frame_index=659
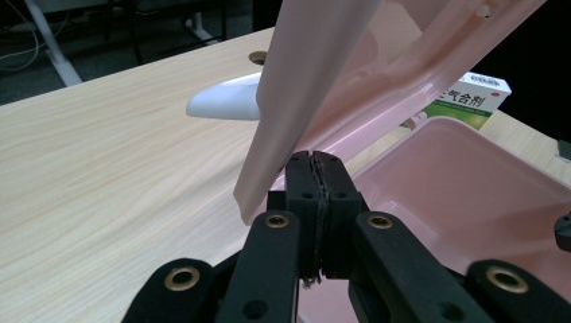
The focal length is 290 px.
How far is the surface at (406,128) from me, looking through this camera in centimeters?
44.5 cm
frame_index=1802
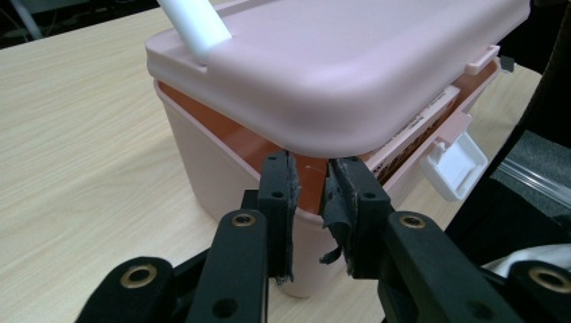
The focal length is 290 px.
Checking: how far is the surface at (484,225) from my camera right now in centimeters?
33.9 cm
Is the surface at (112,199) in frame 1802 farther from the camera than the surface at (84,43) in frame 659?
No
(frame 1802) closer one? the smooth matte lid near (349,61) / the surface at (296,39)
The smooth matte lid near (349,61)
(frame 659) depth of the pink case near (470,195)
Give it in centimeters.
27.0 cm
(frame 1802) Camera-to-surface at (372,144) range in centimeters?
9.6 cm
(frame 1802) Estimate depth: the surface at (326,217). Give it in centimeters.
8.4 cm
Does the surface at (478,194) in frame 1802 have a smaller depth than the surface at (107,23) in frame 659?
Yes
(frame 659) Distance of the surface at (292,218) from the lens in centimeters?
7.4 cm
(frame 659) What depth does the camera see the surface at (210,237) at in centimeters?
29.0 cm
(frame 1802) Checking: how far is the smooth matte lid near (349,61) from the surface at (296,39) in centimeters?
3.5 cm
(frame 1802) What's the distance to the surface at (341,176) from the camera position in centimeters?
9.1 cm
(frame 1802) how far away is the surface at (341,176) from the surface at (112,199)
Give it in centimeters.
25.2 cm
